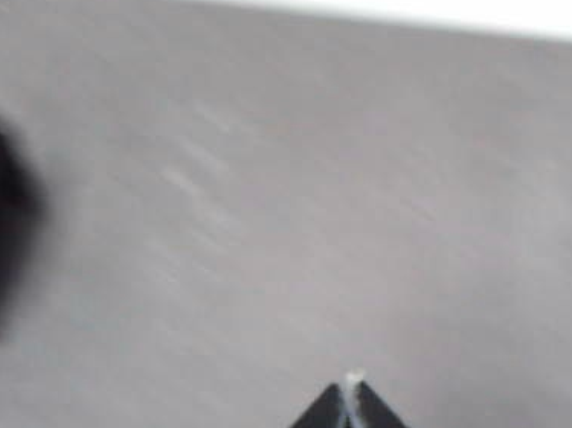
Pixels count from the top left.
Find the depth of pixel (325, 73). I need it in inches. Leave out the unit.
26.8
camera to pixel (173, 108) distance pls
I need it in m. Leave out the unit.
0.625
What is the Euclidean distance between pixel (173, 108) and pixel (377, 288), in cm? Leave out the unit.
25.4
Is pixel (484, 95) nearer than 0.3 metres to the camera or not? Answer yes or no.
no
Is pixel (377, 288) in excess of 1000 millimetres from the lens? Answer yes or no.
no
